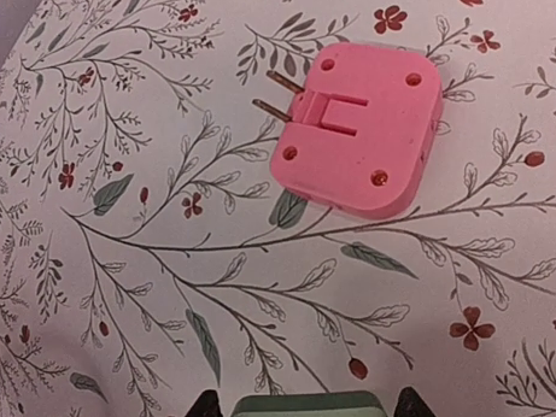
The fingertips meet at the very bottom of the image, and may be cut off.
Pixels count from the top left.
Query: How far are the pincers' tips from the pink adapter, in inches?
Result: From the fingertips, the distance to the pink adapter comes to 3.6 inches.
